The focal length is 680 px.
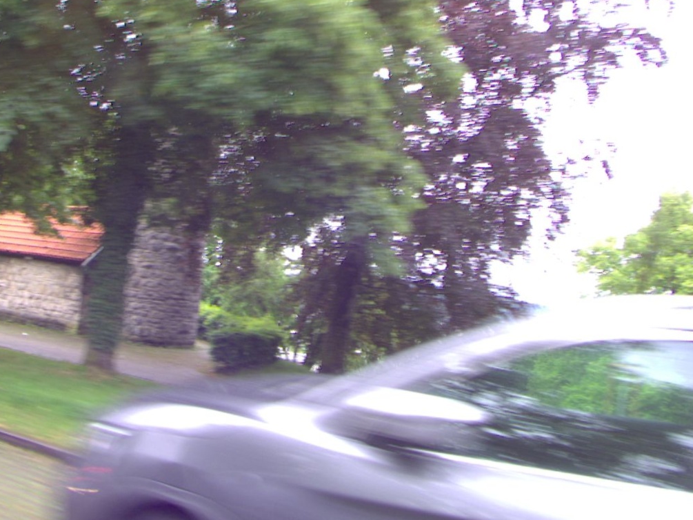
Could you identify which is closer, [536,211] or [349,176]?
[349,176]

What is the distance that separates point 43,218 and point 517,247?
11.7 metres

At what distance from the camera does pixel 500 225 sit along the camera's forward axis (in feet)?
58.8

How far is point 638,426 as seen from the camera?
6.08 feet

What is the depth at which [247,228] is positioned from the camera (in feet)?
47.0

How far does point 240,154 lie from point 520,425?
10825mm

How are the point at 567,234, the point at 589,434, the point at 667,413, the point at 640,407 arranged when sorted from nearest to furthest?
the point at 667,413
the point at 640,407
the point at 589,434
the point at 567,234

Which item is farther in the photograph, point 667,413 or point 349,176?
point 349,176

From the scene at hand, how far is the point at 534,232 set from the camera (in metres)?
20.8

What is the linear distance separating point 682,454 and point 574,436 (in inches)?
17.8

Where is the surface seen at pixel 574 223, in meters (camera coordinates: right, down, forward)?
(6.51, -0.99, 20.91)

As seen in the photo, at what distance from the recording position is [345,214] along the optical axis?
408 inches

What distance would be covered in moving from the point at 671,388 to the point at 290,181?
298 inches

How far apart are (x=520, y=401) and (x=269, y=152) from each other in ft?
34.2

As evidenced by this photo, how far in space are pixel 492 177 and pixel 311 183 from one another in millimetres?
8341

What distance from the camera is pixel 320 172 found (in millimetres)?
9350

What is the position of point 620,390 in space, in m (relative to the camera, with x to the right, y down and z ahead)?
(0.76, 0.36, 2.02)

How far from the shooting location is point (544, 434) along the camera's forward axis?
327 cm

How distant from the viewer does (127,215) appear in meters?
10.1

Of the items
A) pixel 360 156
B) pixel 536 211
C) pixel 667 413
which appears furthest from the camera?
pixel 536 211

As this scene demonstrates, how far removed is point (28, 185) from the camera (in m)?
15.1

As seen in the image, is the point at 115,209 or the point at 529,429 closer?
the point at 529,429

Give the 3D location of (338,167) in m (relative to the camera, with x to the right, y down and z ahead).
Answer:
(-0.13, -1.19, 9.24)
